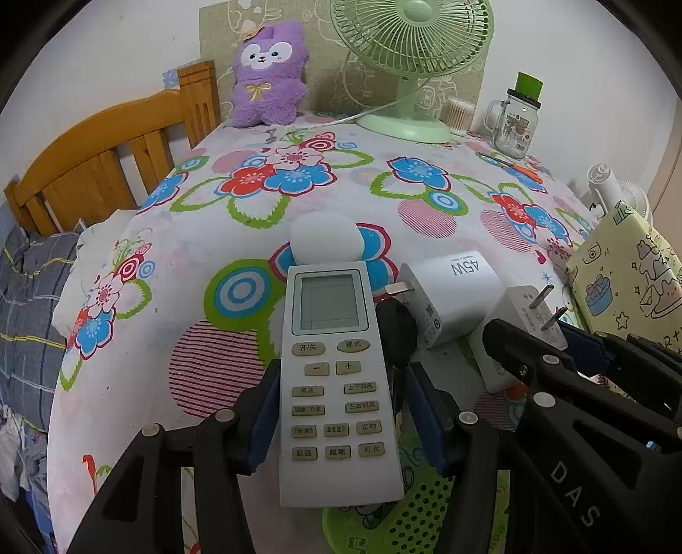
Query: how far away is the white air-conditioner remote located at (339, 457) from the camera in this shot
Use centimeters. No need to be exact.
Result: It's roughly 8 centimeters from the lens.
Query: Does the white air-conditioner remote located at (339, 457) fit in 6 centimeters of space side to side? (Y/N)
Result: Y.
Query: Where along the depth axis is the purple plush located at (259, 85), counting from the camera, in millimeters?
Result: That's 301 millimeters.
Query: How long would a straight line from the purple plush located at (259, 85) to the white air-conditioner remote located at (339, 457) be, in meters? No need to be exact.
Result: 0.47 meters
